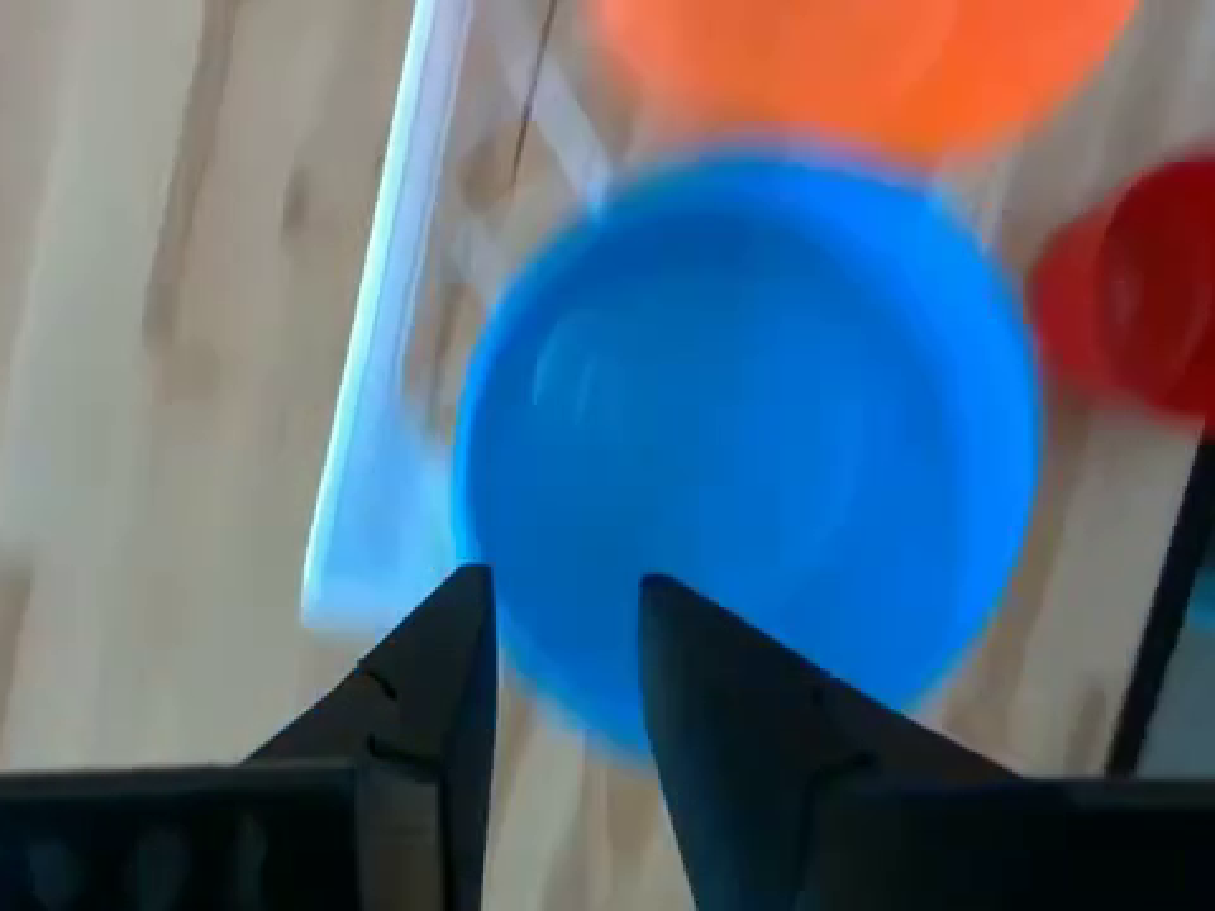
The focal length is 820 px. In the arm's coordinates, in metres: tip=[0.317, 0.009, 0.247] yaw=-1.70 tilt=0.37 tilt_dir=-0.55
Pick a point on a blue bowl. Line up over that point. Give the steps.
Blue bowl: at (753, 408)
Going straight down, the gripper lands at: (510, 554)
Offset right in the image ≈ 0.061 m
Offset up in the image ≈ 0.031 m
Image right, in the arm's axes = (cos(yaw), sin(yaw)) = (cos(-1.70), sin(-1.70)) = (-0.129, -0.992)
Image up, in the arm's axes = (-sin(yaw), cos(yaw)) = (0.992, -0.129)
Move = offset right * image right + offset up * image up = 0.061 * (-0.129, -0.992) + 0.031 * (0.992, -0.129) = (0.023, -0.065) m
Goal = tip + move = (0.317, 0.009) + (0.023, -0.065) = (0.340, -0.056) m
Distance to move = sqrt(0.023^2 + (-0.065)^2) = 0.069 m
Already lined up (within 0.02 m)? 0.069 >= 0.02, so no
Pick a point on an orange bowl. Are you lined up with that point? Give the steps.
Orange bowl: at (920, 77)
Going straight down, the gripper lands at: (510, 554)
Offset right in the image ≈ 0.098 m
Offset up in the image ≈ 0.108 m
Image right, in the arm's axes = (cos(yaw), sin(yaw)) = (cos(-1.70), sin(-1.70)) = (-0.129, -0.992)
Image up, in the arm's axes = (-sin(yaw), cos(yaw)) = (0.992, -0.129)
Move = offset right * image right + offset up * image up = 0.098 * (-0.129, -0.992) + 0.108 * (0.992, -0.129) = (0.094, -0.111) m
Goal = tip + move = (0.317, 0.009) + (0.094, -0.111) = (0.411, -0.102) m
Distance to move = sqrt(0.094^2 + (-0.111)^2) = 0.145 m
Lined up (within 0.02 m)? 0.145 >= 0.02, so no
